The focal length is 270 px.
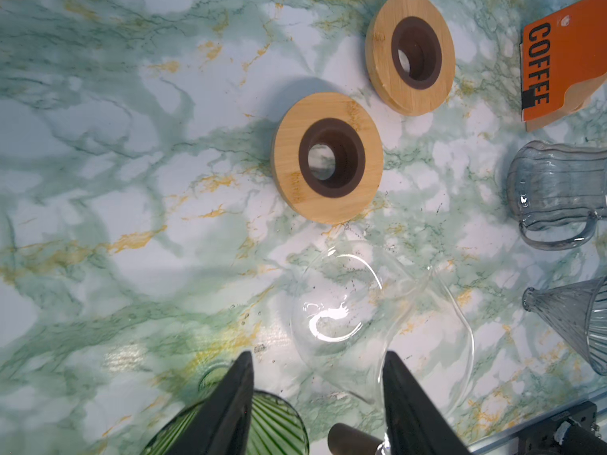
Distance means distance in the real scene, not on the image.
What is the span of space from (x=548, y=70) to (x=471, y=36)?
0.106 meters

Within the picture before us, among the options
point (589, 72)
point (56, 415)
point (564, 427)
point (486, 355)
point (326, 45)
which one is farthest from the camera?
point (564, 427)

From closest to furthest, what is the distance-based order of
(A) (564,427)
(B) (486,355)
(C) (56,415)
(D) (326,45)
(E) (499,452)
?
(C) (56,415) < (D) (326,45) < (B) (486,355) < (E) (499,452) < (A) (564,427)

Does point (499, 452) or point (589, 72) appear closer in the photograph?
point (589, 72)

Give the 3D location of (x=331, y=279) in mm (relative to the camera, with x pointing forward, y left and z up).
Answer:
(256, -28, -45)

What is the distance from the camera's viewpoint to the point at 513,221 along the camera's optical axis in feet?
1.135

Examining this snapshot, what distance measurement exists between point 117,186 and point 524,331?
50.4cm

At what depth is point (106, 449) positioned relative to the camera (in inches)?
8.09

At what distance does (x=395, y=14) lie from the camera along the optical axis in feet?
0.727

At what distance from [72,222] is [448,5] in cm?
39.3

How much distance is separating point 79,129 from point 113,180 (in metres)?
0.035

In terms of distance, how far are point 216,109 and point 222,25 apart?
6.0 centimetres

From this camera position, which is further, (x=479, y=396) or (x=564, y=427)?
(x=564, y=427)

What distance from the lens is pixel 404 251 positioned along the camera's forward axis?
0.933ft

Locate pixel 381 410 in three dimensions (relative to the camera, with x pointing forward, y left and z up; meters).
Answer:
(0.292, -0.083, -0.180)

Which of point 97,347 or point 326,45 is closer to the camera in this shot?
point 97,347

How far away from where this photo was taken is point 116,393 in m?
0.204

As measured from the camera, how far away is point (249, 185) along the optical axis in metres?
0.221

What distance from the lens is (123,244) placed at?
0.195m

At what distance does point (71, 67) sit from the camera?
0.174 meters

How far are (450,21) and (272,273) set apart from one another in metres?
0.315

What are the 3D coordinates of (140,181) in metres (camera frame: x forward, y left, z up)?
(0.194, 0.114, 0.031)

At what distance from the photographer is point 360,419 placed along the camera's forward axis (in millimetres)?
283
